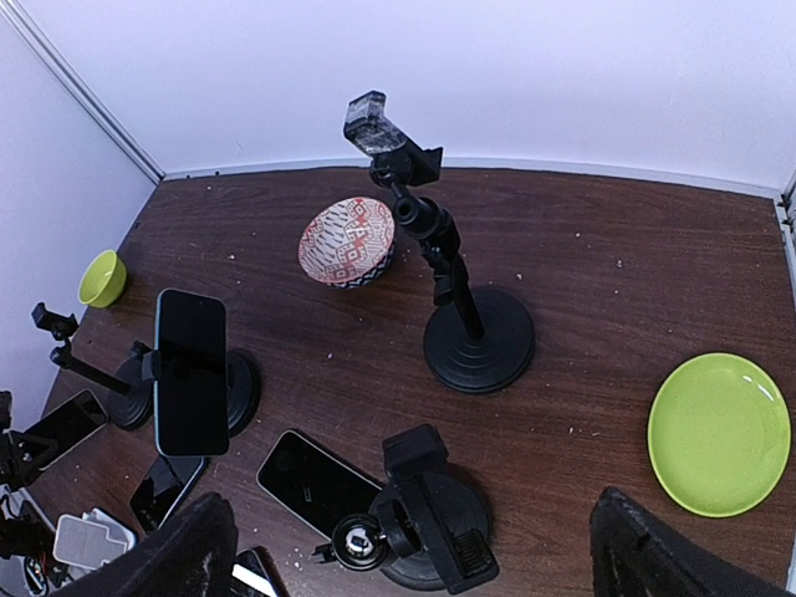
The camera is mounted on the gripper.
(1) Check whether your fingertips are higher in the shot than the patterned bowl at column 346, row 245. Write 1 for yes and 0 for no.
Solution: 0.
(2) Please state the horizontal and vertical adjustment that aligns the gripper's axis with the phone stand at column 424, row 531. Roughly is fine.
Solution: Move the gripper 7mm right and 61mm down.
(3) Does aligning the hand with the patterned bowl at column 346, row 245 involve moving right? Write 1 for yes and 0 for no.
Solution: 0
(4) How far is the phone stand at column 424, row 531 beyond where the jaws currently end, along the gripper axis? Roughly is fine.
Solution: Around 39mm forward.
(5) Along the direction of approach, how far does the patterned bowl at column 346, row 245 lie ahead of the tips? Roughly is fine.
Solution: The patterned bowl at column 346, row 245 is 437mm ahead.
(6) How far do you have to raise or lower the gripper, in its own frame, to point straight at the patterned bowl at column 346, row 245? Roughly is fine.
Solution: It's 65mm down.
